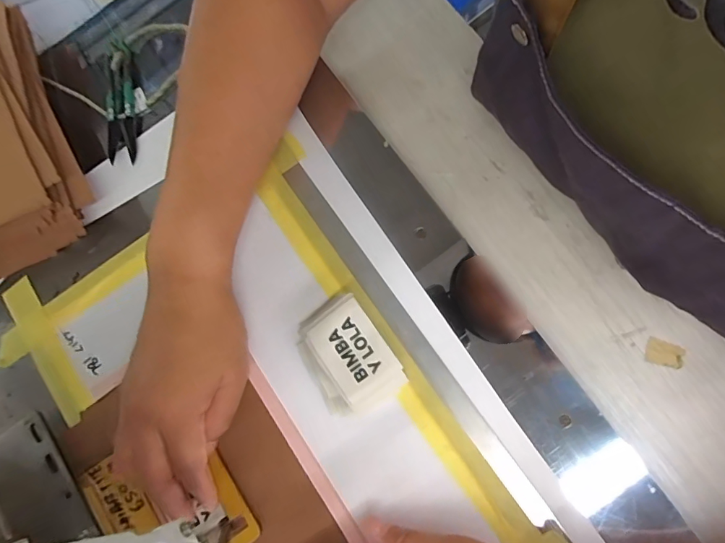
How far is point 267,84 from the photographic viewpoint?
11.43 inches

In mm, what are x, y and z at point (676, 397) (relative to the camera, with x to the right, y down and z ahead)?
(216, 87, 288)

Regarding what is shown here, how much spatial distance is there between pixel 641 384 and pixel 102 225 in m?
0.42

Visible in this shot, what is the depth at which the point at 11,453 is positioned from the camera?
1.112 feet

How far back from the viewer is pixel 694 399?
0.28 m

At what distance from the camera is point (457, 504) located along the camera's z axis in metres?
0.28

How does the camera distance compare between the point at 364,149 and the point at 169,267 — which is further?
the point at 364,149

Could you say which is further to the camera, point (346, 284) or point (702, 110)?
point (346, 284)

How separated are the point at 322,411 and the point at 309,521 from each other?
7.3cm

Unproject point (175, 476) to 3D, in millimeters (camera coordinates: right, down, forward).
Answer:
(-115, 128, 291)

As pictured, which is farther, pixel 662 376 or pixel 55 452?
pixel 55 452

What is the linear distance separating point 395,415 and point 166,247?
0.606 ft

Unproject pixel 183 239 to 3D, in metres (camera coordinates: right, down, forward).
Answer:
(-0.109, -0.020, 0.287)

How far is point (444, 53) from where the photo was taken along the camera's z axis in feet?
1.18

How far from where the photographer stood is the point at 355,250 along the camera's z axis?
0.33 meters

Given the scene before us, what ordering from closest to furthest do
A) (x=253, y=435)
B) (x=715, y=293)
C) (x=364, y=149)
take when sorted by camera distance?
(x=715, y=293) → (x=253, y=435) → (x=364, y=149)

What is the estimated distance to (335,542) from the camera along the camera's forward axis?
11.89 inches

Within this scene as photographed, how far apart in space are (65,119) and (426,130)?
307 millimetres

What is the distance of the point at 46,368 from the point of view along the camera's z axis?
364mm

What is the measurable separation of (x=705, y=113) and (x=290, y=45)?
0.761 ft

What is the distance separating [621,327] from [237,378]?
0.27 meters

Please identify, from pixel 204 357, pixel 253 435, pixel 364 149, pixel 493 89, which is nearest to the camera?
pixel 493 89

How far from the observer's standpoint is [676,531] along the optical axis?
0.31 meters
